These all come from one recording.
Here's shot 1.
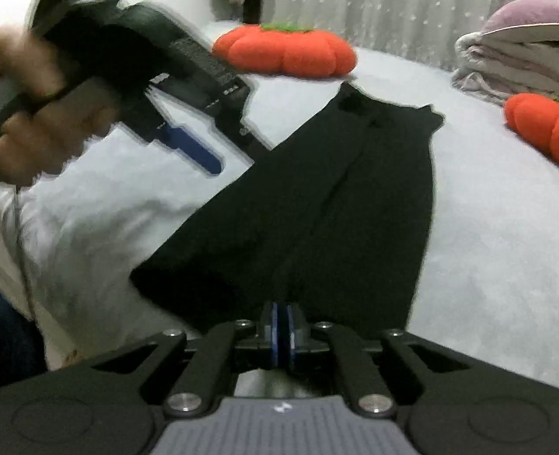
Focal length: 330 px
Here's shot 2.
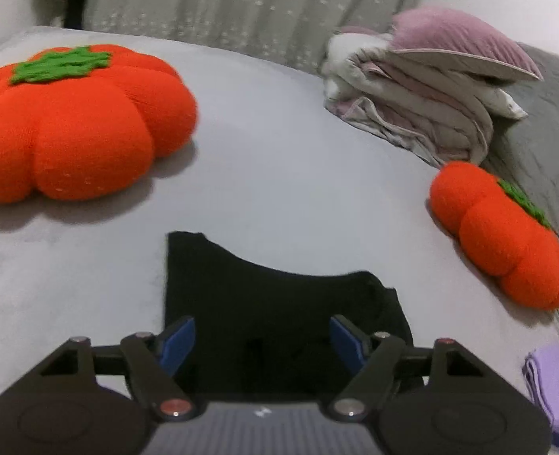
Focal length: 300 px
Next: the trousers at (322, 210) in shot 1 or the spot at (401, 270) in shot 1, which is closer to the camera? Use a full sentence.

Looking at the trousers at (322, 210) in shot 1 and the spot at (401, 270) in shot 1, what sits nearer the lens is the spot at (401, 270) in shot 1.

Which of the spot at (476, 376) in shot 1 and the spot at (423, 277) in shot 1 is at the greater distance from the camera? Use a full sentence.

For the spot at (476, 376) in shot 1 versus the spot at (423, 277) in shot 1, the deeper object is the spot at (423, 277) in shot 1.

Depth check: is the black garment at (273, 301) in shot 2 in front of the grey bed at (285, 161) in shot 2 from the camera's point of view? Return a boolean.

True

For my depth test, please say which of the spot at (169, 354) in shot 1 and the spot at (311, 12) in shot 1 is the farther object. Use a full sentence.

Of the two, the spot at (169, 354) in shot 1 and the spot at (311, 12) in shot 1, the farther is the spot at (311, 12) in shot 1.

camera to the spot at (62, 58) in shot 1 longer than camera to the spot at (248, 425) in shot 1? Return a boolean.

True

